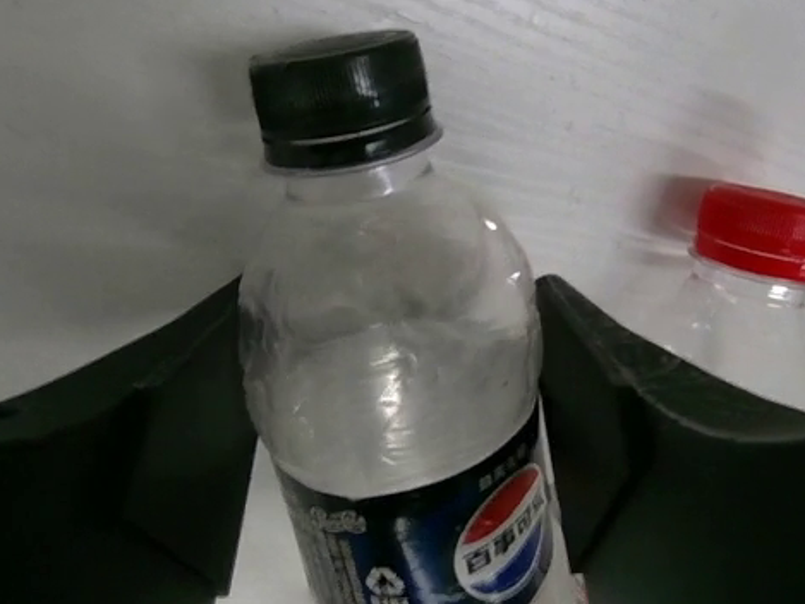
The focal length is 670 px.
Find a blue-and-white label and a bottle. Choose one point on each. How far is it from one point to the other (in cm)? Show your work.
Blue-and-white label: pixel (460, 544), depth ~ 10.9 cm
Bottle: pixel (392, 338), depth ~ 10.6 cm
Difference in the image plane ~ 3.6 cm
Depth difference = 10.9 - 10.6 = 0.3 cm
Distance = sqrt(difference in the image plane**2 + depth difference**2) = sqrt(3.6**2 + 0.3**2) = 3.6 cm
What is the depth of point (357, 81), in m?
0.104
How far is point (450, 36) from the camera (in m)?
0.145
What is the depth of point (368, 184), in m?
0.112
